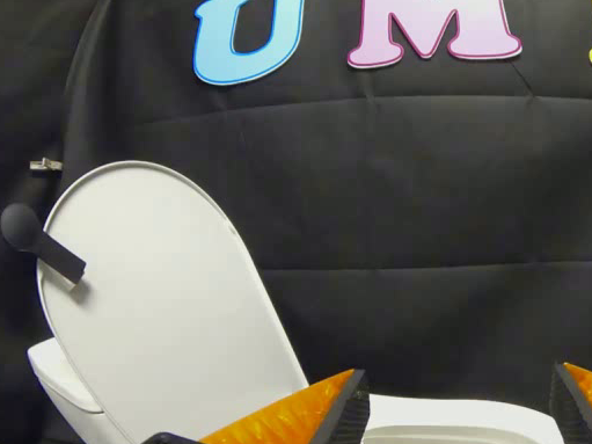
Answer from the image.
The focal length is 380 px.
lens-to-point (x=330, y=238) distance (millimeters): 788
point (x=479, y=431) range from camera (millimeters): 396
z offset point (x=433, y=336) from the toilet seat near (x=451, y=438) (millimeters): 306
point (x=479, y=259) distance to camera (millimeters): 685
